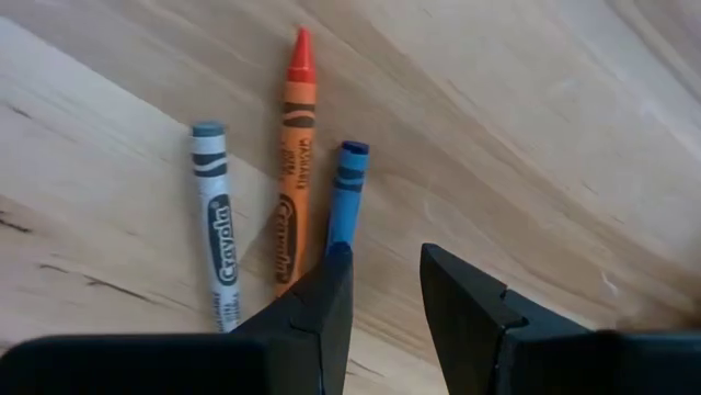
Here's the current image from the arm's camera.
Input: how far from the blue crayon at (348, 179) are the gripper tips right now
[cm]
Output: 2.8
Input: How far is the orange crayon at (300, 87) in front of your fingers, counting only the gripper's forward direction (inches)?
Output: 0.2
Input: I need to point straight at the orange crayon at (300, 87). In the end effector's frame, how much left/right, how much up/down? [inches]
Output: left 1.0, then up 2.0
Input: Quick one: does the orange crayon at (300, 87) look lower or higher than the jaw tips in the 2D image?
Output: higher
